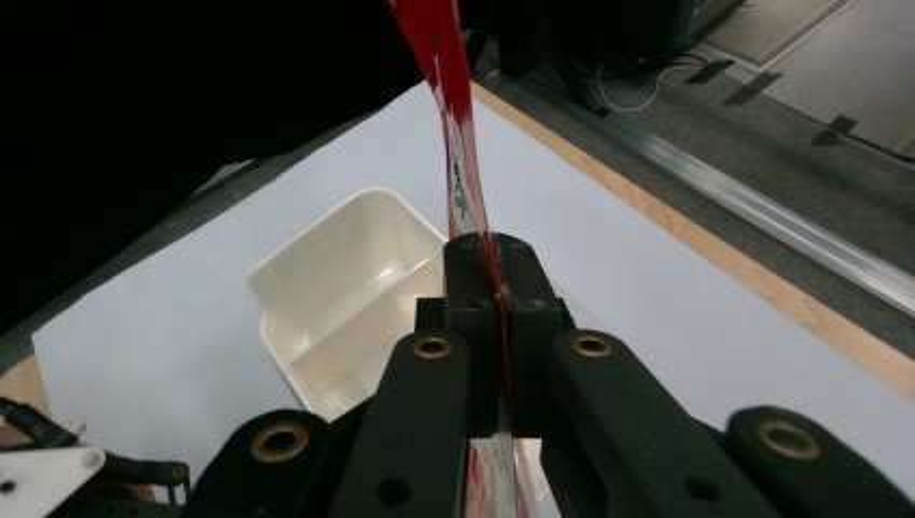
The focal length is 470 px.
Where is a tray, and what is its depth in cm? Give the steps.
Position in the image: (324, 281)
Endpoints: (275, 358), (438, 238)
Size in pixels = √((438 − 275)² + (358 − 238)²) = 202 px
Physical size ≈ 14.9 cm
Depth = focal length × physical size / size in pixels = 470 × 14.9 / 202 = 34.7 cm
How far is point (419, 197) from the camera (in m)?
0.471
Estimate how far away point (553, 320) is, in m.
0.077
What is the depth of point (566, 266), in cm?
40.3
